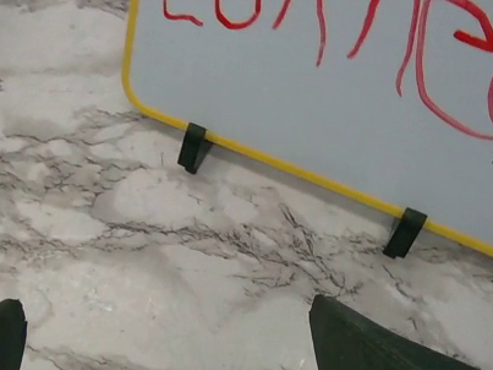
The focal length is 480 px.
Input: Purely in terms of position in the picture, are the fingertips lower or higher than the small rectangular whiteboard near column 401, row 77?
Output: Lower
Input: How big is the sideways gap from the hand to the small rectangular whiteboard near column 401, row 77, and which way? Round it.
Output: Right 13 centimeters
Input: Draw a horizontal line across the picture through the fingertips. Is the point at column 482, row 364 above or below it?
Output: Below
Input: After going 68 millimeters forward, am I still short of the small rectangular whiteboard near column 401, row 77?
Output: Yep
